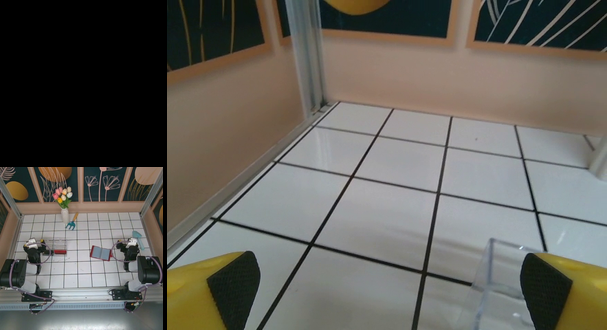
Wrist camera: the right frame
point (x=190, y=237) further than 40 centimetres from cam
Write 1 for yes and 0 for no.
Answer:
0
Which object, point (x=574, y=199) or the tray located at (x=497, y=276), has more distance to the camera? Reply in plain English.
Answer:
point (x=574, y=199)
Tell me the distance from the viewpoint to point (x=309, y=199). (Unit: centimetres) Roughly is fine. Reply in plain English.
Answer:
I'd say 28 centimetres.
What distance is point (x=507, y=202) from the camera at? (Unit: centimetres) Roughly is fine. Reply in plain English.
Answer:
29 centimetres.
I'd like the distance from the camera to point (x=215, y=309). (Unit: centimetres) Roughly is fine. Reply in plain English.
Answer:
Point (x=215, y=309) sits about 7 centimetres away.
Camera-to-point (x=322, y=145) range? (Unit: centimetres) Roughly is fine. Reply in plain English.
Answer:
Its depth is about 37 centimetres.
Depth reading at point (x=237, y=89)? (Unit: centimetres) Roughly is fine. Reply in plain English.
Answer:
Depth: 36 centimetres.
